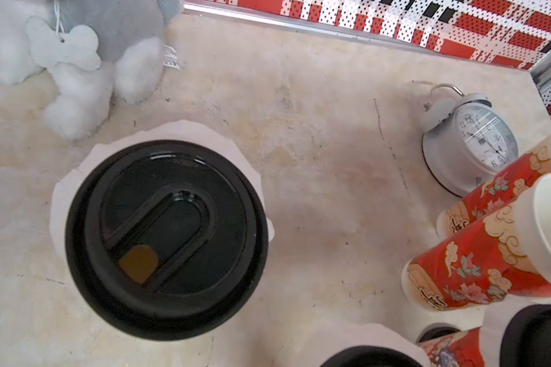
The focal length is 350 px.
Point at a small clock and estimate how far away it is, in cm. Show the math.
Position in the image: (469, 140)
Endpoints: (424, 158), (493, 110)
Size in the image = √((493 - 424)² + (158 - 110)²) = 84 px
Actual size ≈ 11.1 cm
Distance from the camera = focal length · actual size / size in the image = 350 · 11.1 / 84 = 46.2 cm
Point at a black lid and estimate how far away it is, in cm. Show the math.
Position in the image: (166, 230)
Endpoints: (95, 310), (237, 169)
Size in the image = √((237 - 95)² + (310 - 169)²) = 200 px
Actual size ≈ 8.3 cm
Distance from the camera = focal length · actual size / size in the image = 350 · 8.3 / 200 = 14.5 cm
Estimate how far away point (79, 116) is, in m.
0.322
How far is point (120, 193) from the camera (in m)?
0.145
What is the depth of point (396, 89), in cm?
51.7
